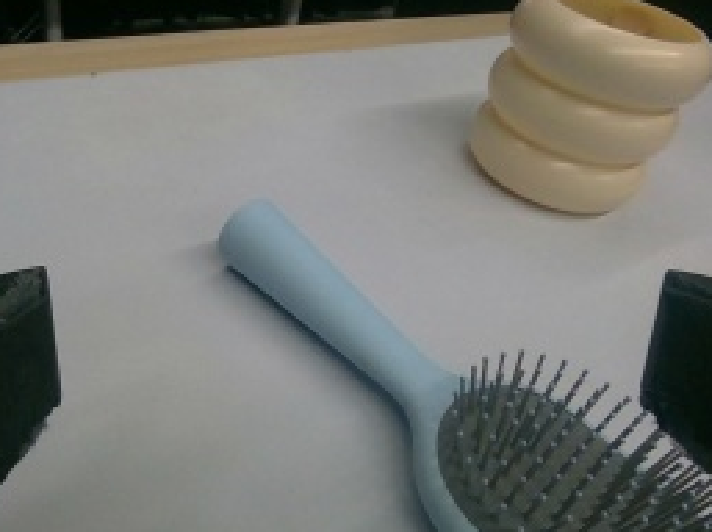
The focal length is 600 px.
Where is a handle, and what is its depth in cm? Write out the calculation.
Location: (270, 253)
Edges: (232, 215), (416, 393)
Apparent span = sqrt((416 - 232)^2 + (393 - 215)^2) = 256 px
Actual span: about 9.8 cm
Distance = focal length * actual span / apparent span = 600 * 9.8 / 256 = 23.0 cm
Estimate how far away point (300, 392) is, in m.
0.22
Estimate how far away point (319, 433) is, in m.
0.20
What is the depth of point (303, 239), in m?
0.24
